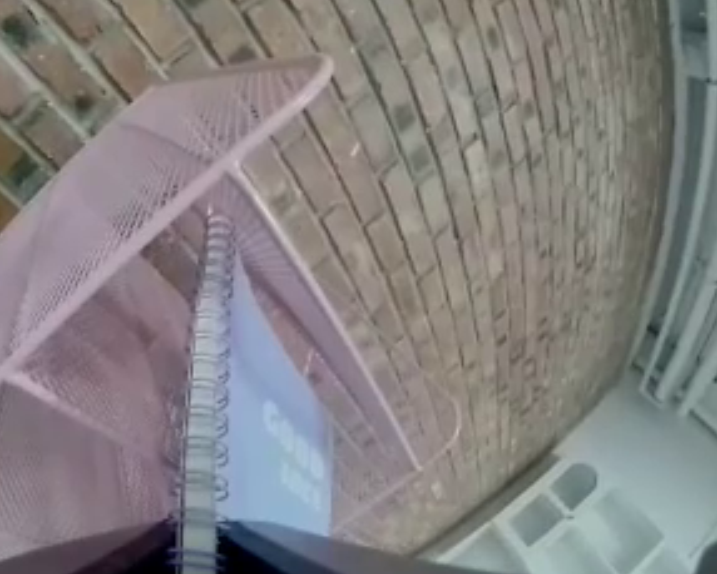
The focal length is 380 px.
**Question:** Compare the depth of the surface at column 507, row 485 and the surface at column 43, row 71. Which is farther?
**Answer:** The surface at column 507, row 485.

**Question:** Find the distance between the surface at column 515, row 261 and the camera.
**Answer:** Around 98.5 centimetres.

**Question:** At what distance from the camera does the surface at column 527, row 269 appear?
**Answer:** Around 104.0 centimetres.

**Question:** Next, the distance between the surface at column 94, row 402 and the surface at column 43, row 71.
**Answer:** Around 41.7 centimetres.

